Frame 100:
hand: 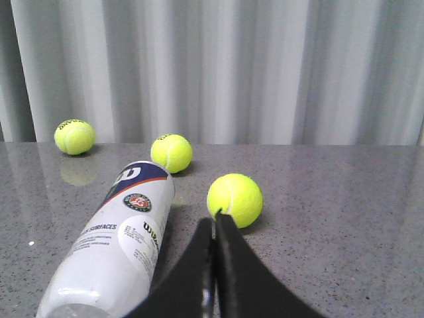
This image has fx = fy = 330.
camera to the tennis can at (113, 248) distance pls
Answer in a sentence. The z-distance from the camera to the tennis can at (113, 248) is 0.250 metres.
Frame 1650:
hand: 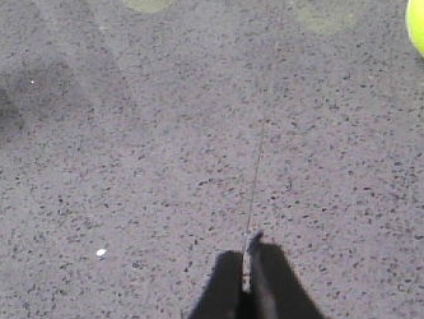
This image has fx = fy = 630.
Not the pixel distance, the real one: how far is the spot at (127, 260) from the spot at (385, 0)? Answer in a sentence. The spot at (127, 260) and the spot at (385, 0) are 0.253 metres apart.
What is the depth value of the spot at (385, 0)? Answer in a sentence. The camera is separated from the spot at (385, 0) by 0.430 metres.
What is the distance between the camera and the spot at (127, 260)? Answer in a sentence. Looking through the camera, the spot at (127, 260) is about 0.326 metres away.
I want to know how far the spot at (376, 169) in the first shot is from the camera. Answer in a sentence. In camera coordinates, the spot at (376, 169) in the first shot has a depth of 0.576 metres.
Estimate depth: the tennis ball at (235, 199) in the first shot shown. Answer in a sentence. The camera is separated from the tennis ball at (235, 199) in the first shot shown by 0.368 metres.
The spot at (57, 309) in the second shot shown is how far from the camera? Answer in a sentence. Looking through the camera, the spot at (57, 309) in the second shot shown is about 0.317 metres away.
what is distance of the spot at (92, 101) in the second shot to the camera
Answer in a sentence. The spot at (92, 101) in the second shot is at a depth of 0.437 metres.
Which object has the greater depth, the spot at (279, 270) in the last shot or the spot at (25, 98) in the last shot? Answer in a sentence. In terms of distance to the camera, between the spot at (279, 270) in the last shot and the spot at (25, 98) in the last shot the larger belongs to the spot at (25, 98) in the last shot.
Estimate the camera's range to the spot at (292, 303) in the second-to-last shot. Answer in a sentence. From the look of it, the spot at (292, 303) in the second-to-last shot is 0.065 metres from the camera.
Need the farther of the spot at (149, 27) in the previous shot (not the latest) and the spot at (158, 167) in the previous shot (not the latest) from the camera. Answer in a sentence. Seen from the camera, of the spot at (149, 27) in the previous shot (not the latest) and the spot at (158, 167) in the previous shot (not the latest) the further one is the spot at (149, 27) in the previous shot (not the latest).
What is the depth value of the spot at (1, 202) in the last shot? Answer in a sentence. The z-distance from the camera to the spot at (1, 202) in the last shot is 0.386 metres.
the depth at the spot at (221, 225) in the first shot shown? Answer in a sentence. From where the picture was taken, the spot at (221, 225) in the first shot shown is about 0.104 metres away.
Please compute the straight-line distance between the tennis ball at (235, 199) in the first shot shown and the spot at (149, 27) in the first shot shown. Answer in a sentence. The distance from the tennis ball at (235, 199) in the first shot shown to the spot at (149, 27) in the first shot shown is 0.411 metres.
